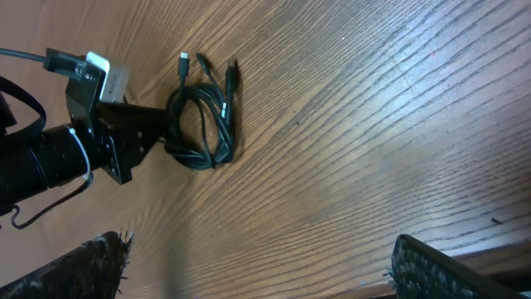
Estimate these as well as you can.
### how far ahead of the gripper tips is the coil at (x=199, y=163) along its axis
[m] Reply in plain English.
Ignoring sideways offset, the coil at (x=199, y=163) is ahead of the fingertips along the gripper's pointing direction by 0.245 metres.

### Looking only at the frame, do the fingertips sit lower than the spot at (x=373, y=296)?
No.

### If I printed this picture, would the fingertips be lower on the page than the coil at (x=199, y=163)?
Yes.

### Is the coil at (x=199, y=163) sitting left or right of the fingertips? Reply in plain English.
To grasp the coil at (x=199, y=163), the jaws have to slide left.

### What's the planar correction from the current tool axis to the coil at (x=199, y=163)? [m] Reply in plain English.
The sideways and vertical offset from the gripper's axis to the coil at (x=199, y=163) is 0.086 metres to the left and 0.096 metres down.

